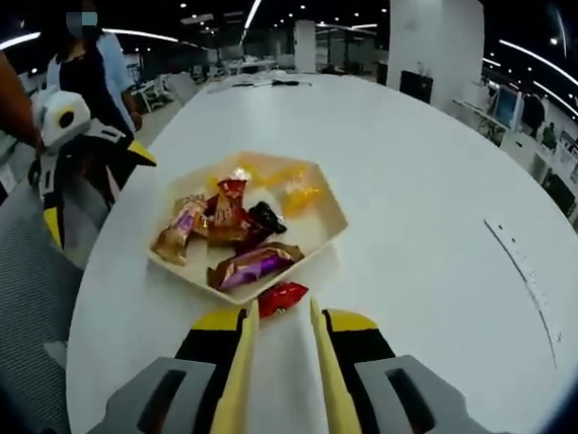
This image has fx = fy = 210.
1. I'd like the distance from the camera to the red candy at (282, 296).
A. 156 millimetres
B. 348 millimetres
C. 104 millimetres
D. 233 millimetres
A
2. Which of these is closer to the viewer: the table at (422, 202) or the point at (288, 120)?
A. the table at (422, 202)
B. the point at (288, 120)
A
3. The point at (160, 78) — depth?
A. 10822 millimetres
B. 2426 millimetres
C. 3994 millimetres
D. 6574 millimetres
C
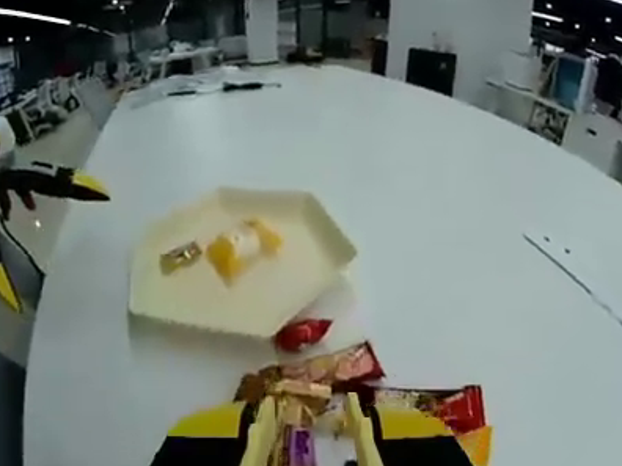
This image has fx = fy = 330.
4. I'd like the distance from the camera to the snack packets at (335, 396).
A. 424 millimetres
B. 198 millimetres
C. 93 millimetres
D. 906 millimetres
B
5. Which of these is closer to the viewer: the point at (581, 178) or the snack wrappers at (360, 367)?
A. the point at (581, 178)
B. the snack wrappers at (360, 367)
B
6. The point at (157, 389) — depth?
A. 90 millimetres
B. 207 millimetres
C. 60 millimetres
D. 137 millimetres
B
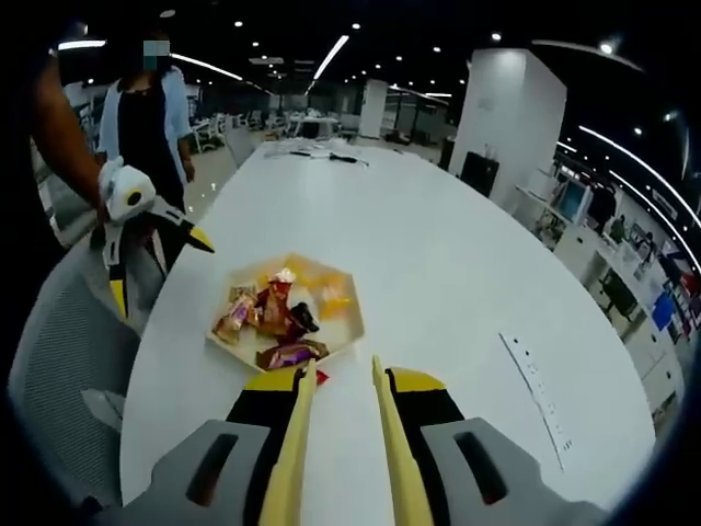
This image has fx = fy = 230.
7. I'd like the distance from the camera to the container at (349, 330).
A. 92 millimetres
B. 298 millimetres
C. 166 millimetres
B
8. Which of these is closer to the viewer: the point at (289, 86) or the point at (207, 171)?
A. the point at (207, 171)
B. the point at (289, 86)
A
9. The point at (501, 156) — depth?
A. 2010 millimetres
B. 1135 millimetres
A
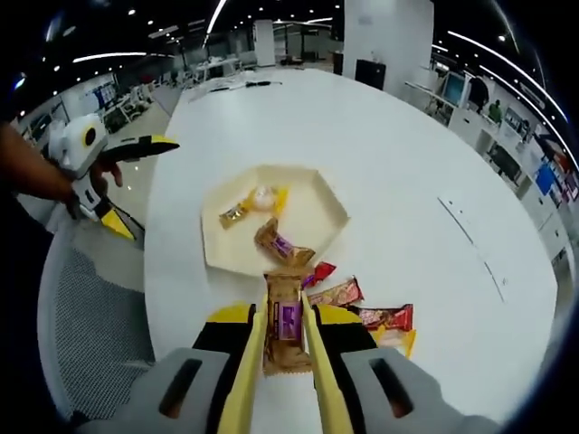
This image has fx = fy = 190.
10. I'd like the distance from the camera to the brown wafer packet at (287, 330).
A. 55 millimetres
B. 113 millimetres
C. 234 millimetres
B
11. Which of these is closer to the viewer: the point at (223, 61) or the point at (136, 171)?
A. the point at (136, 171)
B. the point at (223, 61)
A
12. The point at (296, 306) — depth?
A. 122 millimetres
B. 267 millimetres
A
